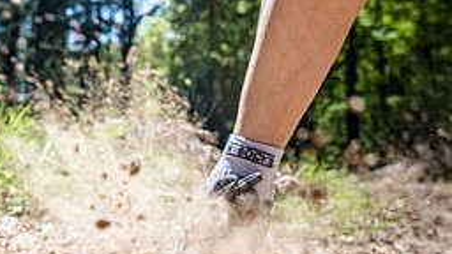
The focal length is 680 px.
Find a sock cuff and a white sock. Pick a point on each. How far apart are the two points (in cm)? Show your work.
Sock cuff: at (253, 152), depth: about 93.1 cm
White sock: at (248, 164), depth: about 92.6 cm
Gap across the image: about 1.8 cm
Depth gap = 93.1 - 92.6 = 0.5 cm
Distance = sqrt(gap across the image^2 + depth gap^2) = sqrt(1.8^2 + 0.5^2) = 1.9 cm
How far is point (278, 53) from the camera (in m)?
0.923
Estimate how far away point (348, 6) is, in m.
0.913
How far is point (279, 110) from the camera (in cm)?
92.2
